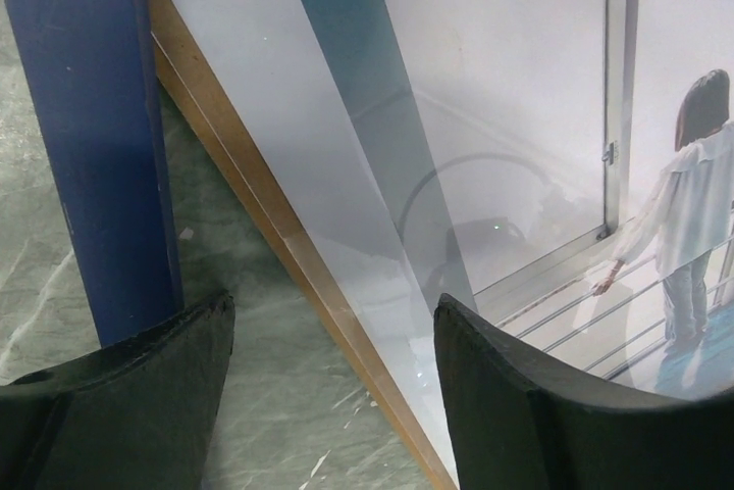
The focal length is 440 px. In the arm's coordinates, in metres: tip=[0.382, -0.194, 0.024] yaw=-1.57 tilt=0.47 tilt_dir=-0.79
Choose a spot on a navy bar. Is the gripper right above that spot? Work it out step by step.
Navy bar: at (84, 38)
Going straight down, the gripper lands at: (324, 281)
Error right in the image: about -0.052 m
Error up in the image: about 0.083 m
Image right, in the arm's axes = (cos(yaw), sin(yaw)) = (cos(-1.57), sin(-1.57)) = (0.001, -1.000)
Image up, in the arm's axes = (-sin(yaw), cos(yaw)) = (1.000, 0.001)
Move = error right * image right + error up * image up = -0.052 * (0.001, -1.000) + 0.083 * (1.000, 0.001) = (0.083, 0.052) m
Goal = tip + move = (0.382, -0.194) + (0.083, 0.052) = (0.465, -0.142) m
Distance to move = sqrt(0.083^2 + 0.052^2) = 0.098 m
Lined up (within 0.02 m)? 0.098 >= 0.02, so no
